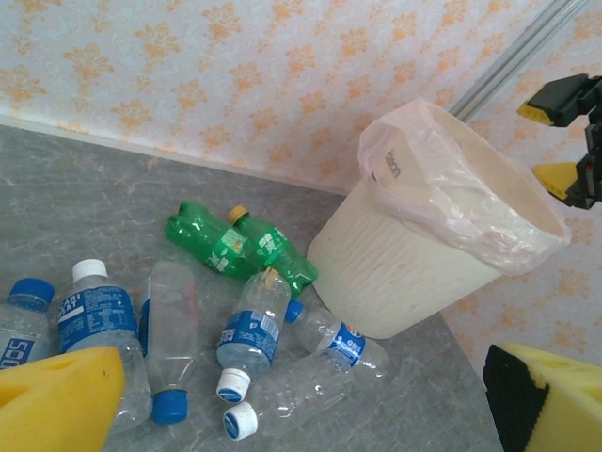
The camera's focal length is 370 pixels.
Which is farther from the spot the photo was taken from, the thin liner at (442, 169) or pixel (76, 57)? Probably pixel (76, 57).
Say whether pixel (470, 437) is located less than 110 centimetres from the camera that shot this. yes
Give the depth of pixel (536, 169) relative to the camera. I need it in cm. About 49.6 centimetres.
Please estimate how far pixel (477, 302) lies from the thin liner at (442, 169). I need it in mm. Somewhere around 484 millimetres.
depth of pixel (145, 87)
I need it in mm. Around 548 millimetres.
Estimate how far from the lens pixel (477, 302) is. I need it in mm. About 777 millimetres.
